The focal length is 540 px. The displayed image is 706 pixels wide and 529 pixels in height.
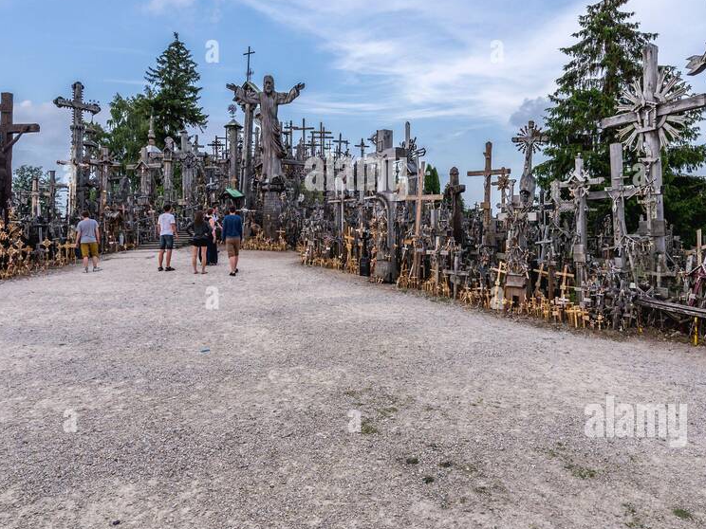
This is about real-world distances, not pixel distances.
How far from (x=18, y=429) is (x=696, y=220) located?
23.9m

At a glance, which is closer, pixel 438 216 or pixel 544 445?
pixel 544 445

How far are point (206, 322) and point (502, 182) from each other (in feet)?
33.0

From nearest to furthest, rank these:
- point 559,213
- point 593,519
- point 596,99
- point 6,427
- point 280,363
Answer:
1. point 593,519
2. point 6,427
3. point 280,363
4. point 559,213
5. point 596,99

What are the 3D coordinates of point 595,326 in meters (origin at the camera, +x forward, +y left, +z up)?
(9.85, -4.41, -1.09)

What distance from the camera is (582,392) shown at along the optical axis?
624cm

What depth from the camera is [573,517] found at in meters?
3.63

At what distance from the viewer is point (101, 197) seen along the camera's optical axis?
22.7 m

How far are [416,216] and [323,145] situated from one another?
83.6ft

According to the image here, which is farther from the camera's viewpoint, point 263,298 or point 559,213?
point 559,213

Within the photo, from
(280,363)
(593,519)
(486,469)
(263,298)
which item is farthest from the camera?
(263,298)

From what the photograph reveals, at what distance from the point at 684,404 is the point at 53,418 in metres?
6.45

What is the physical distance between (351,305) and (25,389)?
6.24m

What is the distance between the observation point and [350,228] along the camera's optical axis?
17.5 meters

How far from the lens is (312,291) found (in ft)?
41.9

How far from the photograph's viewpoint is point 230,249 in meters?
14.8

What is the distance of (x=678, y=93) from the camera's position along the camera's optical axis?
38.5ft

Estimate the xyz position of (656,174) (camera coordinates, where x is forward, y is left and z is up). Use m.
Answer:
(11.43, -6.56, 1.97)

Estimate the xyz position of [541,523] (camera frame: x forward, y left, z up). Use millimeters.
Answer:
(3525, -1187, -1617)

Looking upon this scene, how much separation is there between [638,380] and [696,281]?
3.84m

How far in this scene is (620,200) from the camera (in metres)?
11.5

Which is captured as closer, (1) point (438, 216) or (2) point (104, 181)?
(1) point (438, 216)

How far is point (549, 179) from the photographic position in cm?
2276
